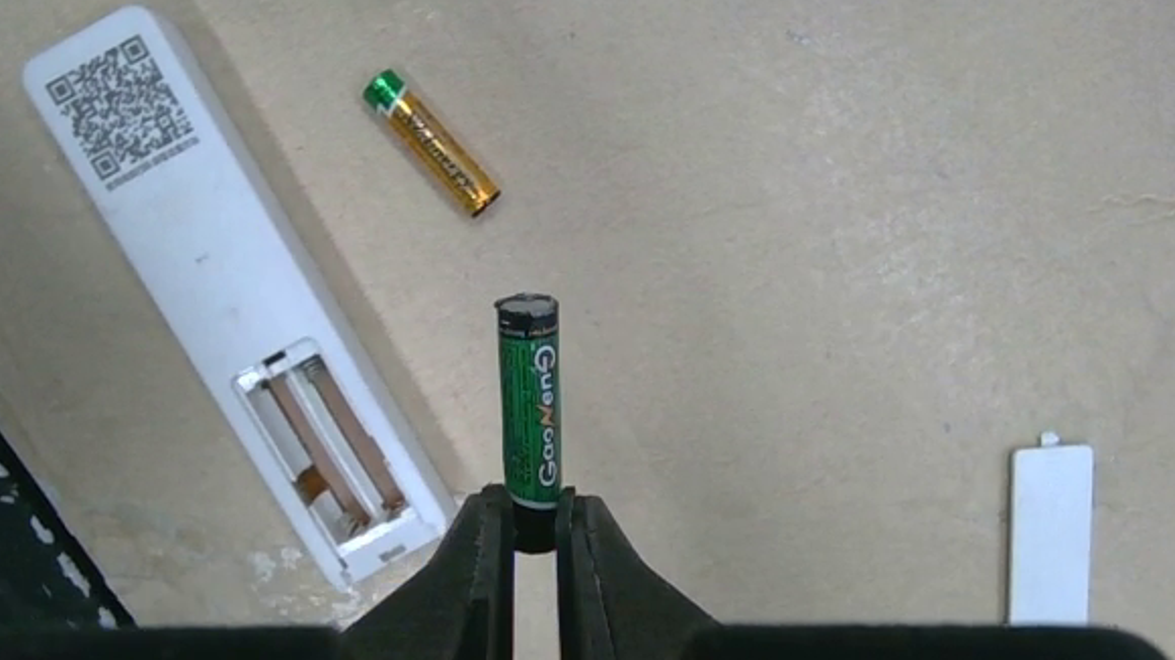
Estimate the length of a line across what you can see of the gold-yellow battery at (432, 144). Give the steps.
Actual size ≈ 4.2 cm
Opposite edges: (375, 80), (487, 205)
Size in the image = √((487 − 375)² + (205 − 80)²) = 168 px
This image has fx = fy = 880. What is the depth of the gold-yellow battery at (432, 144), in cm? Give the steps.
Distance = focal length × actual size ÷ size in the image = 880 × 4.2 ÷ 168 = 22.0 cm
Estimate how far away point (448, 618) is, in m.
0.084
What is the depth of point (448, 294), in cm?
23.7
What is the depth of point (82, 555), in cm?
24.0
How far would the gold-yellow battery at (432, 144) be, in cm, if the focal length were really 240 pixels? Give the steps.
Distance = focal length × actual size ÷ size in the image = 240 × 4.2 ÷ 168 = 6.0 cm
